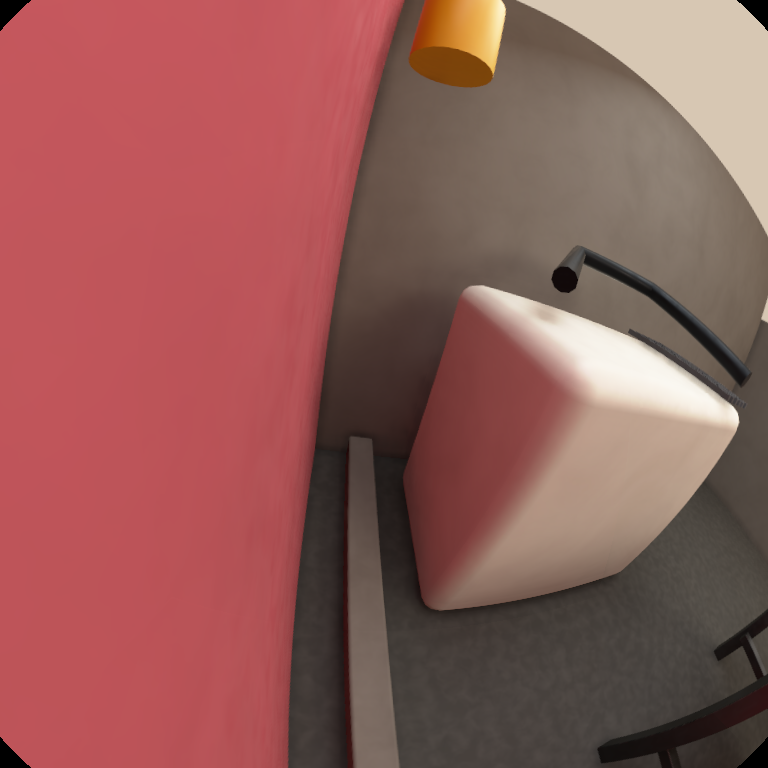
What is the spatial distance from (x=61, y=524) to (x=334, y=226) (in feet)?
1.78

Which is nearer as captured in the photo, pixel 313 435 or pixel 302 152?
pixel 302 152

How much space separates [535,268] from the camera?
1028 mm

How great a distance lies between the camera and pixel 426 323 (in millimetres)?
1115

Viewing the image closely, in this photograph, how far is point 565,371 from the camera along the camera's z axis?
1.407 ft

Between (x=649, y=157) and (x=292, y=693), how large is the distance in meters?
2.27

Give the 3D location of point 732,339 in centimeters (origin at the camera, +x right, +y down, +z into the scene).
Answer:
(254.1, -32.4, 124.9)

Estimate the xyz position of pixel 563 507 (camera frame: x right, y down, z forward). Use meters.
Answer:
(0.364, 0.251, 0.533)

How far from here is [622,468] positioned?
500 mm

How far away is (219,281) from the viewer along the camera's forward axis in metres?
0.09

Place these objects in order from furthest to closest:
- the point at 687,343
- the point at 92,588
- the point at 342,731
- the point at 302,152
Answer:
1. the point at 687,343
2. the point at 342,731
3. the point at 302,152
4. the point at 92,588

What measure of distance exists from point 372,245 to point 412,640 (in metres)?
1.23

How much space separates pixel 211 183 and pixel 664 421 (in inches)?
28.85

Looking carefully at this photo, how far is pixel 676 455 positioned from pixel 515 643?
73.4 centimetres

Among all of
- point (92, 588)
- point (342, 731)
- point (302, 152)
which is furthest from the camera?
point (342, 731)

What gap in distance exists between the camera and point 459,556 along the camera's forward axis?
64.6 centimetres

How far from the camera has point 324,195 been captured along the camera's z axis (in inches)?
11.10

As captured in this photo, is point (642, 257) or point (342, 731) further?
point (642, 257)

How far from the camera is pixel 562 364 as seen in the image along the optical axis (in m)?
0.44

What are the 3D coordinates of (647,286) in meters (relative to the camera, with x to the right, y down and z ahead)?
(0.881, -0.326, 0.755)

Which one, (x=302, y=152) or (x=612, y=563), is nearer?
(x=302, y=152)

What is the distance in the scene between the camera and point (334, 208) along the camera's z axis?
41.5 cm

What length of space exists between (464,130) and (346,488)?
4.357 feet
